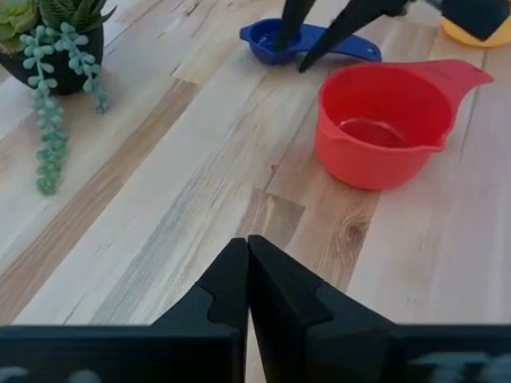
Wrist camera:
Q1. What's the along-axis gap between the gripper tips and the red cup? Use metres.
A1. 0.199 m

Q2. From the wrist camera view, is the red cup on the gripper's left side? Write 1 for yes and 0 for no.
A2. 0

